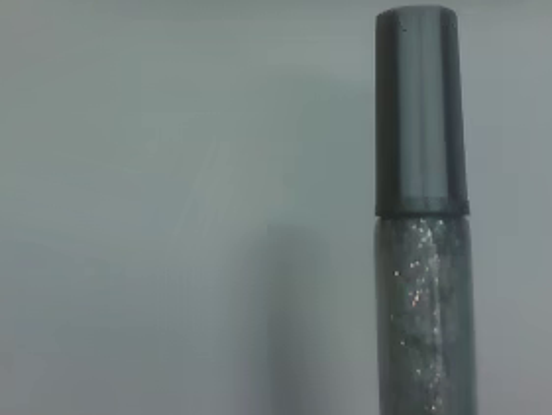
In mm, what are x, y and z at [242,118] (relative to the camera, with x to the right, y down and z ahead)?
(-6, -17, 229)

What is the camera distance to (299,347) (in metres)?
0.225

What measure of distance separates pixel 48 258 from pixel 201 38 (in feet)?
0.170

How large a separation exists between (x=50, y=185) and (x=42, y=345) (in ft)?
0.096

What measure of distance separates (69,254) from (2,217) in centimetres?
1.4

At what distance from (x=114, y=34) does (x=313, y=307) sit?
64 millimetres

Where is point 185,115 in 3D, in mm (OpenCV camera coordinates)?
(-17, -18, 228)

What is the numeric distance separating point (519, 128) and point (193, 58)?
64 mm

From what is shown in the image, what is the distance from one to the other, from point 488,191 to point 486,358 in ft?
0.102

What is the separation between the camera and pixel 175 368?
0.726ft

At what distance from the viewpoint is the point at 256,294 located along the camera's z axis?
225mm

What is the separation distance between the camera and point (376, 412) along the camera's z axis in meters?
0.226

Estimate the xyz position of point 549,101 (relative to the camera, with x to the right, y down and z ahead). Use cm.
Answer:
(5.2, -2.1, 24.0)

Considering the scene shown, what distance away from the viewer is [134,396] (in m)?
0.220

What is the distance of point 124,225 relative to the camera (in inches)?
8.78

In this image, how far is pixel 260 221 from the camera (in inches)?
8.95

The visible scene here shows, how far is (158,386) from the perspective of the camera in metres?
0.220

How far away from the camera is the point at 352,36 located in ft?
0.771
